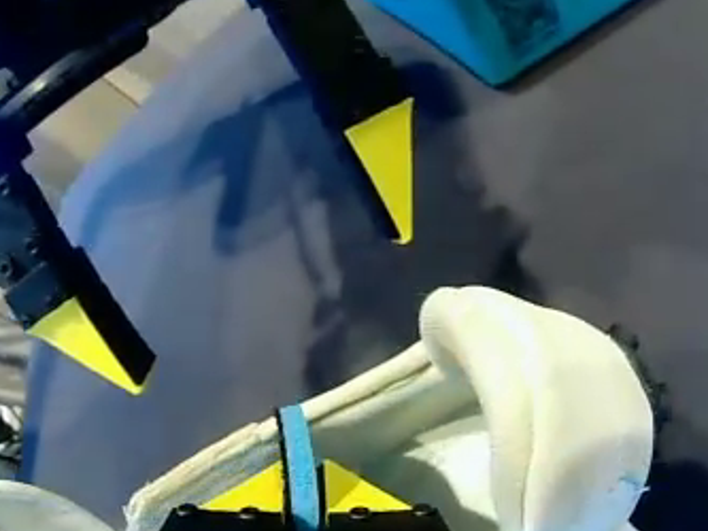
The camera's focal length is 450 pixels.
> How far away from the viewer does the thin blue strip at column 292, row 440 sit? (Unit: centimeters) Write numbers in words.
eleven centimetres
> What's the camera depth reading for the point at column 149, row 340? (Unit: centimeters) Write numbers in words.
thirty-four centimetres
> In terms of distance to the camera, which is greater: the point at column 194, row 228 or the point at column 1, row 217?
the point at column 194, row 228
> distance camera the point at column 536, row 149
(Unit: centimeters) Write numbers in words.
twenty-two centimetres
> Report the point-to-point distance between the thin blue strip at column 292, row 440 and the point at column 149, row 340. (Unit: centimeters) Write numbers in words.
twenty-eight centimetres
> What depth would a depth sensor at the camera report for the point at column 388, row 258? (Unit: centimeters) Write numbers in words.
twenty-four centimetres
